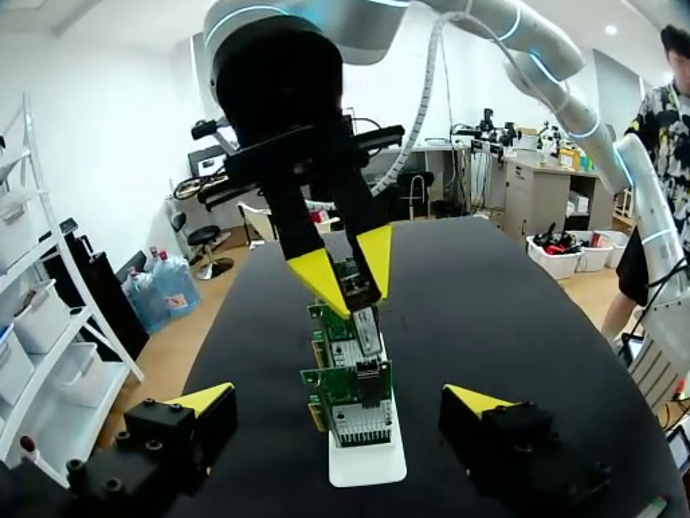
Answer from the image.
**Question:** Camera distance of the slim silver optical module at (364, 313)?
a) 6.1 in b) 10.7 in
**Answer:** a)

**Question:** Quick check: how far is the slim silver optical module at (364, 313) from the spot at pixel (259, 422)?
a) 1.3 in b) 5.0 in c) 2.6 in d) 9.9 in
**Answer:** d)

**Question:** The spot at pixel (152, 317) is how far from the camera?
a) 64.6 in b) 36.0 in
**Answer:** a)

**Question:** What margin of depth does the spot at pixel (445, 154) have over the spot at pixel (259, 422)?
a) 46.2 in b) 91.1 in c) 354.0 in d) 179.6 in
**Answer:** b)

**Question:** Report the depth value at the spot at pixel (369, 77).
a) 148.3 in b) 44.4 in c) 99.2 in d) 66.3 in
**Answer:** c)

